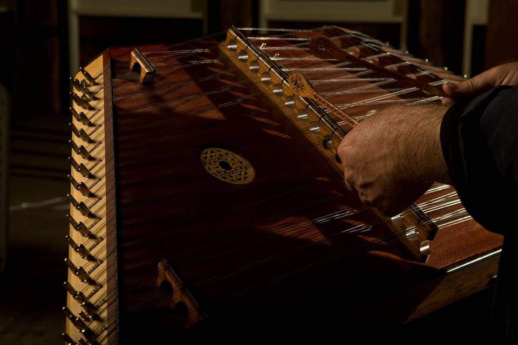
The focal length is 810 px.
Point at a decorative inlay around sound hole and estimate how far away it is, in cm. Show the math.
Pixel: (227, 165)
Edge pixels: (199, 153), (253, 177)
Span in pixels = sqrt((253 - 199)^2 + (177 - 153)^2) = 59 px
Real span ≈ 8.5 cm
Depth = focal length * real span / span in pixels = 810 * 8.5 / 59 = 116.7 cm
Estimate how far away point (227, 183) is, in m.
1.150
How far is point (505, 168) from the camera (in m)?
0.878
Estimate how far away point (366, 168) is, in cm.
106.1
